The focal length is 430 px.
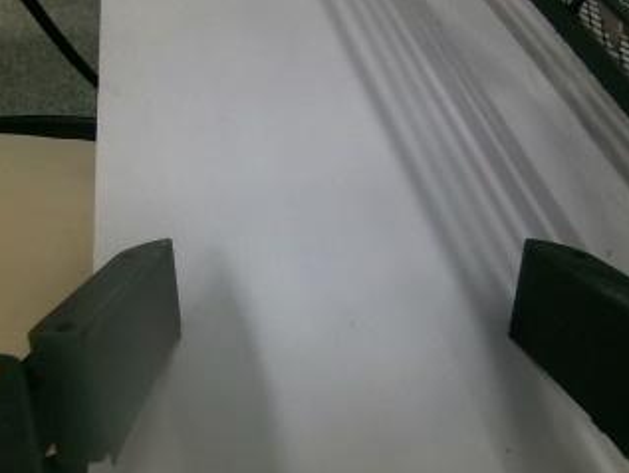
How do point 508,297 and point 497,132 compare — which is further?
point 497,132

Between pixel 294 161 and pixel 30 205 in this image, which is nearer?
pixel 294 161

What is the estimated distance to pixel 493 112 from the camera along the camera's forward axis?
0.446 ft

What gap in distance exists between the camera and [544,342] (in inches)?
3.18

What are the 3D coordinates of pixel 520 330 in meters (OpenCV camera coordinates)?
(0.046, 0.021, 0.096)

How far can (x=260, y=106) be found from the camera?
0.446 feet

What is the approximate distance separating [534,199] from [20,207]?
8.57 inches

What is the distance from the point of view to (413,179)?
0.123 m

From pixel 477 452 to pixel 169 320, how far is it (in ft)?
0.225

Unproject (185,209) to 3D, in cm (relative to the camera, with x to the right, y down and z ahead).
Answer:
(-3.5, -0.7, 11.7)

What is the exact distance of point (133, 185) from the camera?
12.1 centimetres

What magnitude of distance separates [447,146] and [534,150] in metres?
0.026

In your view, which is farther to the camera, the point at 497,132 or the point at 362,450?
the point at 497,132

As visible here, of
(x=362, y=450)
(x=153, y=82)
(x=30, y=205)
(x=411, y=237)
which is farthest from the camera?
(x=30, y=205)

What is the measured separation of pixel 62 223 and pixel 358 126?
153mm

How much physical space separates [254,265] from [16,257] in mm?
145

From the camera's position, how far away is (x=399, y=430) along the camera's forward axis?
9.1 cm

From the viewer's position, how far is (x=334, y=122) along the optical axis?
133 mm

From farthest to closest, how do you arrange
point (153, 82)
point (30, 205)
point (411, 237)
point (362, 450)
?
point (30, 205) → point (153, 82) → point (411, 237) → point (362, 450)

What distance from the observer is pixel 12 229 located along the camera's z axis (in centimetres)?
19.6

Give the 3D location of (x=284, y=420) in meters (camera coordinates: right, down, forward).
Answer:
(-0.006, 0.039, 0.092)

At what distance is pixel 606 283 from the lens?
71 millimetres

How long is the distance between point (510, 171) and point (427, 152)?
0.079 ft
